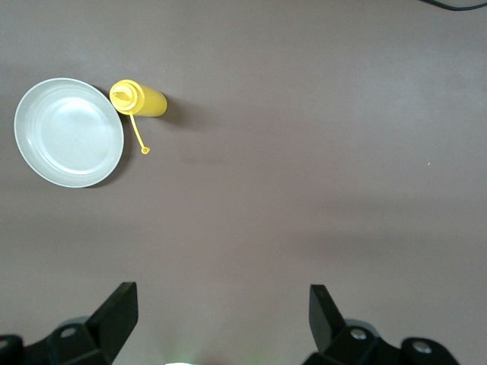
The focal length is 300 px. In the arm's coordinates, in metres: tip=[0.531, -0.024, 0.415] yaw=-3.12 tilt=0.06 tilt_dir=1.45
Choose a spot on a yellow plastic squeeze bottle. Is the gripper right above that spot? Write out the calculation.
Yellow plastic squeeze bottle: at (132, 99)
Spot straight below the gripper: (239, 177)
Error right in the image ≈ -0.142 m
Error up in the image ≈ 0.134 m
Image right, in the arm's axes = (cos(yaw), sin(yaw)) = (cos(-3.12), sin(-3.12)) = (-1.000, -0.022)
Image up, in the arm's axes = (-sin(yaw), cos(yaw)) = (0.022, -1.000)
Move = error right × image right + error up × image up = -0.142 × (-1.000, -0.022) + 0.134 × (0.022, -1.000) = (0.145, -0.131) m
New position = tip + move = (0.531, -0.024) + (0.145, -0.131) = (0.676, -0.155) m
Distance to move = √(0.145² + (-0.131)²) = 0.195 m
Lined up (within 0.02 m)? 0.195 ≥ 0.02, so no
